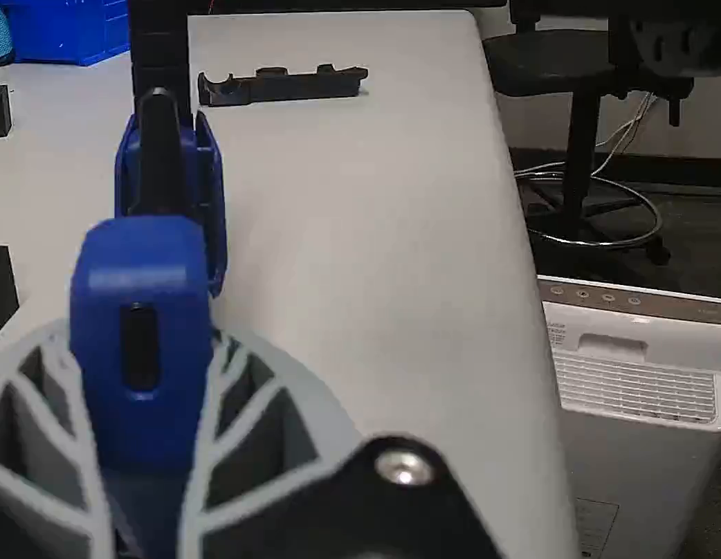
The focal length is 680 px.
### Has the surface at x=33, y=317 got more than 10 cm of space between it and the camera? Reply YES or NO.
YES

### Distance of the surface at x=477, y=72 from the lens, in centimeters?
That's 55.5 cm.

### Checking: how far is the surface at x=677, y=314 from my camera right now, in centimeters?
103.9 cm, roughly.

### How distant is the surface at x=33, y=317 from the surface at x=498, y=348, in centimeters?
They're about 16.2 cm apart.

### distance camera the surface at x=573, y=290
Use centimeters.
Roughly 111.0 cm.

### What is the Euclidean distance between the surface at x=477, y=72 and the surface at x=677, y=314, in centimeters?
Looks like 63.2 cm.

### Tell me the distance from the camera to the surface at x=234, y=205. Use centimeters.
About 32.7 cm.

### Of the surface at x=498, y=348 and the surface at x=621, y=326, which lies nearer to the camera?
That's the surface at x=498, y=348.

